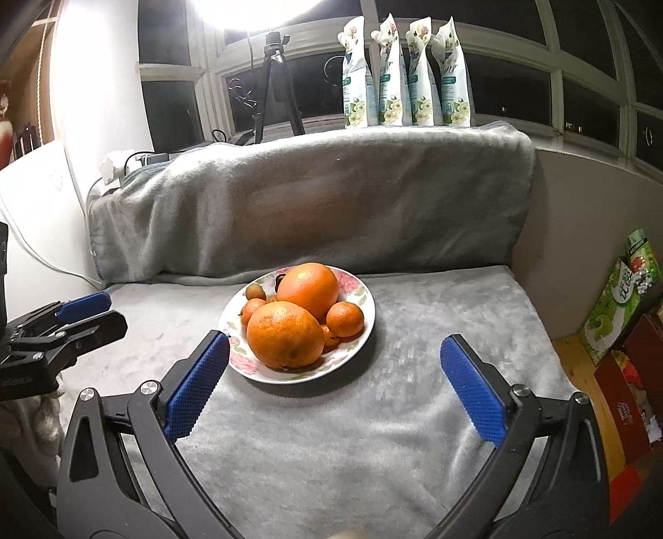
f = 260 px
Q: What distance separates the point at (444, 61) from the camera?
(A) 0.121 meters
(B) 0.201 meters
(C) 0.336 meters
(D) 0.072 meters
A: C
Q: Range to the point at (532, 211)?
(A) 0.078 meters
(B) 0.149 meters
(C) 0.284 meters
(D) 0.041 meters
A: C
Q: the depth at the point at (459, 78)?
(A) 0.190 meters
(B) 0.065 meters
(C) 0.111 meters
(D) 0.324 meters
A: D
Q: how far apart the point at (532, 211) and the point at (538, 342)
(A) 0.192 meters
(B) 0.292 meters
A: A
